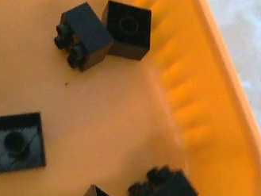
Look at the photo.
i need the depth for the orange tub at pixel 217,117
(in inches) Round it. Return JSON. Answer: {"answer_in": 8}
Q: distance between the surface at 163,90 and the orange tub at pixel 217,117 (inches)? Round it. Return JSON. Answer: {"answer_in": 2}
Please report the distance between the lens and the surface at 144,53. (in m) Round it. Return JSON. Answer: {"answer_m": 0.22}
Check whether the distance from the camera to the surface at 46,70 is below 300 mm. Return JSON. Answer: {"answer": true}
